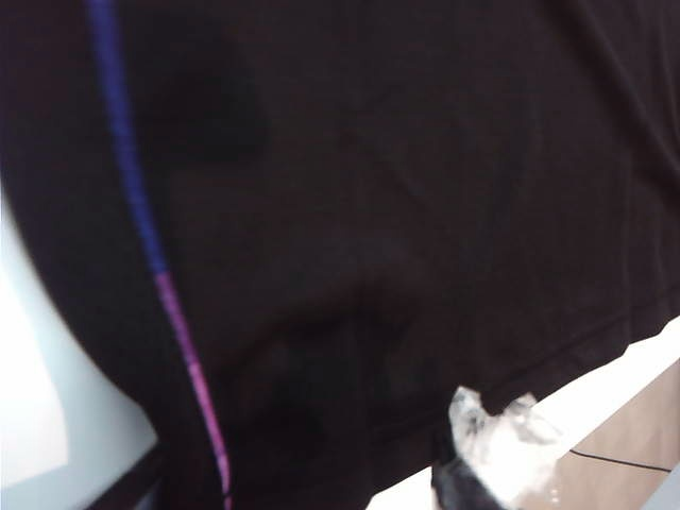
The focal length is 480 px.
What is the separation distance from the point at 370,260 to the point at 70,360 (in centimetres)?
7.1

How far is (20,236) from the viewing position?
0.084m

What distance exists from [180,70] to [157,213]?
2.8cm

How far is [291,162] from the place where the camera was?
114 mm

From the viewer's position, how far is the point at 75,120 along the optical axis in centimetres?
8.5

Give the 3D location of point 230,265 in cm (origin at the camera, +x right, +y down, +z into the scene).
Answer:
(-2.6, 0.2, 10.5)

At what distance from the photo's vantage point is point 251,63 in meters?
0.104

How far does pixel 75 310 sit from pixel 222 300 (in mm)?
27

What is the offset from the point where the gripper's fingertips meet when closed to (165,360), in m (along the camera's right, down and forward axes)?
(-0.029, -0.016, 0.005)

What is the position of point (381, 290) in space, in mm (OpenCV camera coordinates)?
(9, 9, 132)

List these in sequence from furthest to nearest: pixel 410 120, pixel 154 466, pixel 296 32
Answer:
pixel 410 120 > pixel 296 32 > pixel 154 466

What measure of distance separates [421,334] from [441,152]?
2.20 inches

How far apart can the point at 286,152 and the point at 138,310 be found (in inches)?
1.86

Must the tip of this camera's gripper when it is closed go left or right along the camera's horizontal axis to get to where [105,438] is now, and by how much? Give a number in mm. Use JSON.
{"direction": "left", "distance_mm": 39}

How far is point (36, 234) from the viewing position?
0.278 feet

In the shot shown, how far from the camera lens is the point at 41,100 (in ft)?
0.267

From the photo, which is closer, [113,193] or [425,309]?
[113,193]

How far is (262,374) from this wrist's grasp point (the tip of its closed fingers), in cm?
2.4

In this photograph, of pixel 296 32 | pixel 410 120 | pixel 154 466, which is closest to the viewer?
pixel 154 466

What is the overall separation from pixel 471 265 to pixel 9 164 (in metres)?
0.126

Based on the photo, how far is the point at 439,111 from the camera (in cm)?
14.1

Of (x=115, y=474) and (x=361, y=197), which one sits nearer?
(x=115, y=474)

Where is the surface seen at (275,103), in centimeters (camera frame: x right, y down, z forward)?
(-1.7, -3.4, 10.9)

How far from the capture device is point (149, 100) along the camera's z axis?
92 mm

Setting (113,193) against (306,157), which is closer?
(113,193)

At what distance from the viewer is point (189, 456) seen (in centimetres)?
10.7
